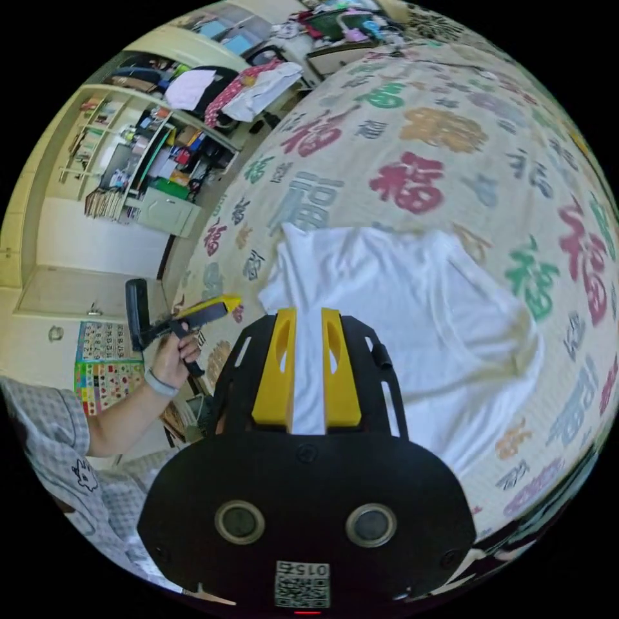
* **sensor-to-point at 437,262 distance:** 0.191m.
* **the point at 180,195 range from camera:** 1.292m.
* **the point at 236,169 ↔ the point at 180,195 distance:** 0.672m.
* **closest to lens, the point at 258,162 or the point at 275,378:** The point at 275,378.
